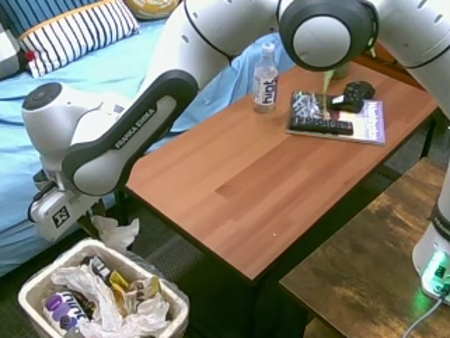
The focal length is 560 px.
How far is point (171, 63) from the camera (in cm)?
77.1
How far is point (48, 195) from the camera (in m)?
0.94
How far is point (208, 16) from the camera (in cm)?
75.6
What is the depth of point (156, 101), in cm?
77.5
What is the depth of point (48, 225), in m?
0.94
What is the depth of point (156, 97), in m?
0.77
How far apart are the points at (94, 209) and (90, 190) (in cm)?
21.9
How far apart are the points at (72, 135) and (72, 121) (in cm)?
2.4
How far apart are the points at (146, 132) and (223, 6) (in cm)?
20.9
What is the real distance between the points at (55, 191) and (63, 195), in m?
0.02
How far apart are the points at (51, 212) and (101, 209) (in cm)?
13.1
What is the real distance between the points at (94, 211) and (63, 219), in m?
0.08
